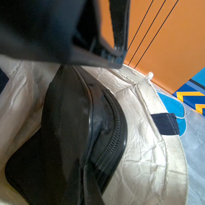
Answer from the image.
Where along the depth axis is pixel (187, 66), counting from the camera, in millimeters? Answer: Roughly 522 mm.
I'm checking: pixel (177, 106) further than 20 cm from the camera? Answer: Yep.
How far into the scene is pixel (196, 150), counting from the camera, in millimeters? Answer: Roughly 440 mm.
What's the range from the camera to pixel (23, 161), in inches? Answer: Roughly 8.6 in.
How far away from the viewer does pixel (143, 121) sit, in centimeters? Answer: Roughly 23.8 cm.
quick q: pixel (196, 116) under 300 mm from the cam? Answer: Nope.
